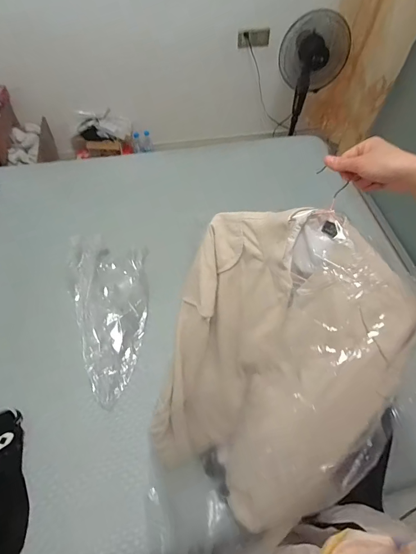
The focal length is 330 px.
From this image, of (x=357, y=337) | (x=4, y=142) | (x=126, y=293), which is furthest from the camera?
(x=4, y=142)

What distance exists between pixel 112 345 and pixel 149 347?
0.122m

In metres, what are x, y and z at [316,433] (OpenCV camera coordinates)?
(0.205, 0.296, 0.619)

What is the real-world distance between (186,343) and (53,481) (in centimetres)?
60.5

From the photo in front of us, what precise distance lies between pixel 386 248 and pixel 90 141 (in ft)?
5.973

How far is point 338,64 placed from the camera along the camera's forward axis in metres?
1.625

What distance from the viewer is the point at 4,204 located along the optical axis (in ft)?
4.823

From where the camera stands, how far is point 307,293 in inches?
23.40

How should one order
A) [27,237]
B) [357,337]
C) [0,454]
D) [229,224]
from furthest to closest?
[27,237]
[0,454]
[229,224]
[357,337]

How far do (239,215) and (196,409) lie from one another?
1.490 ft

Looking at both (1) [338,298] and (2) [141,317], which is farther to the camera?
(2) [141,317]

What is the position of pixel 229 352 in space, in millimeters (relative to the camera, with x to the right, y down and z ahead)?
(45, 157, 688)

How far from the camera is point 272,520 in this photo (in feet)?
2.216

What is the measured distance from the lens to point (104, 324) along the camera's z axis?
3.578 ft

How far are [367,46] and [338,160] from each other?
171.4cm

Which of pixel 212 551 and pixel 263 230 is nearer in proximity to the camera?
pixel 263 230

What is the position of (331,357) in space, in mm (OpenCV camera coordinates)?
(224, 147, 595)

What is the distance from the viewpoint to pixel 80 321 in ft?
3.547

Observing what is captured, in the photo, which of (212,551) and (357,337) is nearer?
(357,337)

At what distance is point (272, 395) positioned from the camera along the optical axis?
0.656m

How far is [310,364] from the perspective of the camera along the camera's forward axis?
0.617 meters

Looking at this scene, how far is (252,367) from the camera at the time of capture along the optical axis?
26.88 inches

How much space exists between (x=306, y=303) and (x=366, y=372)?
0.153m
